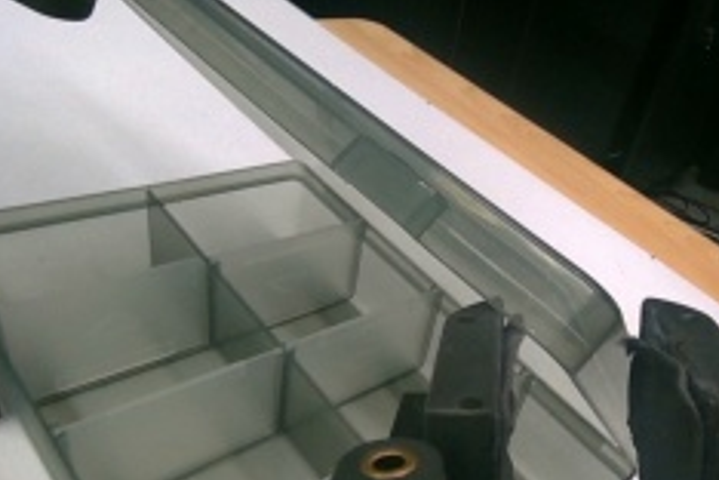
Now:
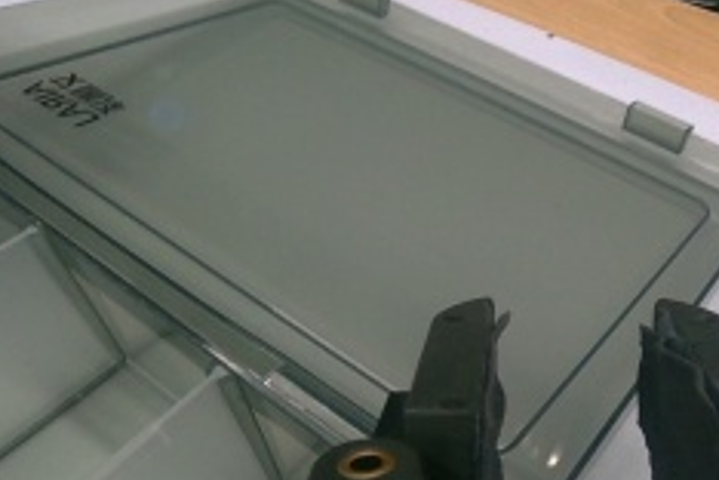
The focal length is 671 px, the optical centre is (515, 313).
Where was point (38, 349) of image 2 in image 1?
[404, 346]
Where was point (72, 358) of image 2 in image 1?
[408, 357]
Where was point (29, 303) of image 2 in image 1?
[417, 323]
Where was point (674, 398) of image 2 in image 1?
on the gripper
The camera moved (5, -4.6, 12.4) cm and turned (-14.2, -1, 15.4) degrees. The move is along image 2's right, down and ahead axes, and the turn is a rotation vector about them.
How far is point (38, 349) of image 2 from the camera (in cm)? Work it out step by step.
Same point in image 1: (404, 346)
Lens distortion: small
Corrected for the turn = (404, 346) rotated by (14.2, 1, -15.4) degrees = (405, 207)
Shift in x = 405 - 38 = 367 px
Pixels from centre = 405 - 515 = -110 px
Depth = (focal length × move right - pixels from centre × move ahead) / shift = (671 × 5 - (-110) × 12.4) / 367 = (3355 - (-1364)) / 367 = 4719 / 367 = 12.9 cm
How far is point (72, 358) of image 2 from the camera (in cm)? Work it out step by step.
Same point in image 1: (408, 357)
Lens distortion: small
Corrected for the turn = (408, 357) rotated by (14.2, 1, -15.4) degrees = (412, 217)
Shift in x = 412 - 72 = 340 px
Pixels from centre = 412 - 515 = -103 px
Depth = (focal length × move right - pixels from centre × move ahead) / shift = (671 × 5 - (-103) × 12.4) / 340 = (3355 - (-1277.2)) / 340 = 4632.2 / 340 = 13.6 cm
